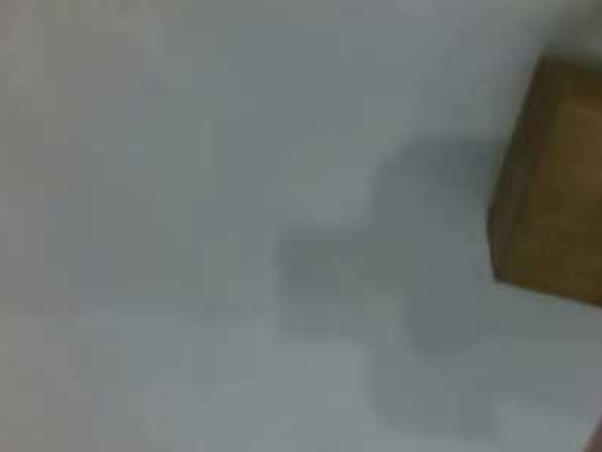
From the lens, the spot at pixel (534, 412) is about 7.2 inches away.
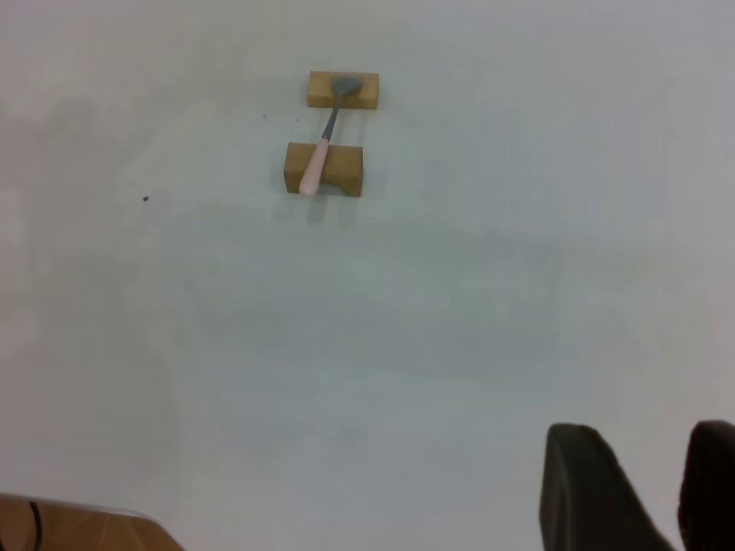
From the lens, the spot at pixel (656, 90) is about 24.2 inches away.
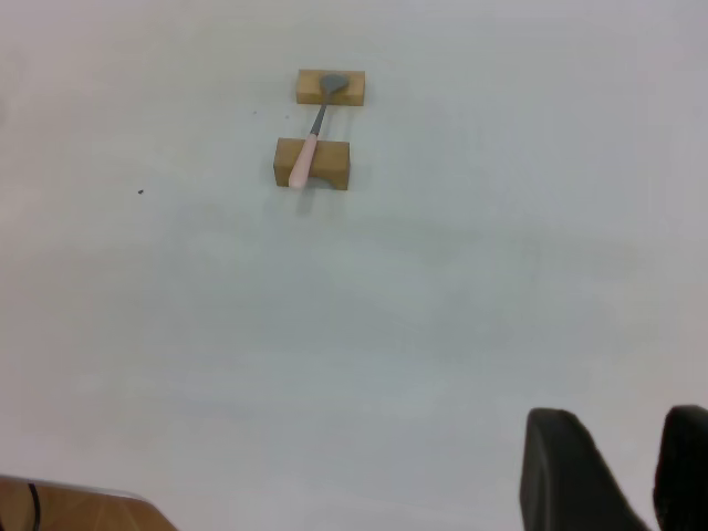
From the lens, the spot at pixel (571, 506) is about 3.5 inches away.
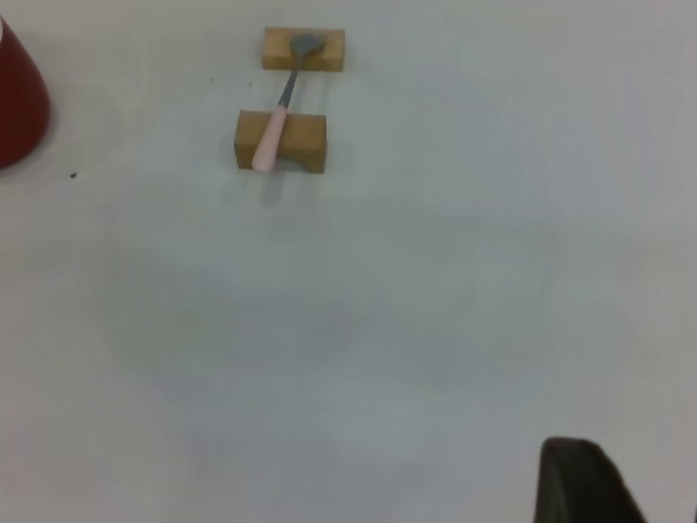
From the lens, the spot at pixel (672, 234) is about 21.4 inches away.
